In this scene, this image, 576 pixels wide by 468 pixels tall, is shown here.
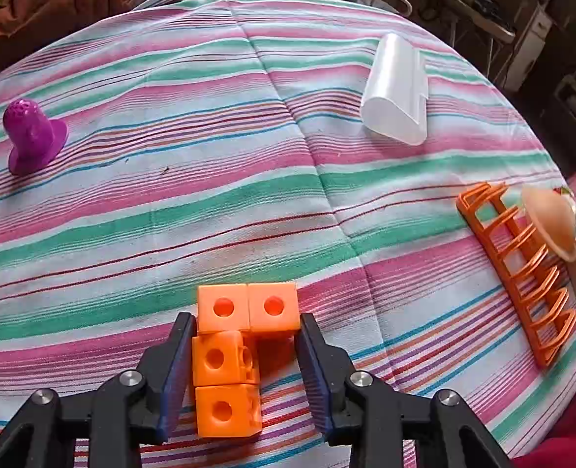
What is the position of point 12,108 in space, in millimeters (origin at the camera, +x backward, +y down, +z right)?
(-127, -90, -183)

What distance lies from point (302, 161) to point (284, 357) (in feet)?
0.370

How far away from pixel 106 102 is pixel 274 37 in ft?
0.584

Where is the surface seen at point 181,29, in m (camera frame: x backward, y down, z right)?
(-0.252, -0.219, -0.103)

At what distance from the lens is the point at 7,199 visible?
13.8 centimetres

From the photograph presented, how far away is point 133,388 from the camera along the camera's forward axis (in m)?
0.066

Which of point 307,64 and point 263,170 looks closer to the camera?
point 263,170

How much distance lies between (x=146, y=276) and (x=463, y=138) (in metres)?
0.268

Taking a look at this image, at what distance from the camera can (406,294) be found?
146 millimetres

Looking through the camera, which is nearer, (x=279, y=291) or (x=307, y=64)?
(x=279, y=291)

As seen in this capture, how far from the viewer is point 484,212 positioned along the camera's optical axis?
0.189m

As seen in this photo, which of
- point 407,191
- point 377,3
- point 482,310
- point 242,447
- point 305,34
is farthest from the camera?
point 377,3

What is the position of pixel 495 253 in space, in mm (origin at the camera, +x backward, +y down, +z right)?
(-167, 11, 139)

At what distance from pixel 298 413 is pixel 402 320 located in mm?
67

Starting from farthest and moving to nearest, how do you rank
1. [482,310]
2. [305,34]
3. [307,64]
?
1. [305,34]
2. [307,64]
3. [482,310]

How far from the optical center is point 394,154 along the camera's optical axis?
0.652ft

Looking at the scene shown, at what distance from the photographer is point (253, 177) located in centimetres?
16.9

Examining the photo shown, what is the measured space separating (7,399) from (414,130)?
0.301 meters

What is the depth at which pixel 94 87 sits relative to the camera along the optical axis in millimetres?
198

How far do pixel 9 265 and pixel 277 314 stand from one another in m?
0.157

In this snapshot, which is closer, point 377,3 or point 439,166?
point 439,166

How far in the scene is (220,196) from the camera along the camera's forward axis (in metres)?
0.161

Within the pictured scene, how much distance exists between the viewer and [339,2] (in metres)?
0.354
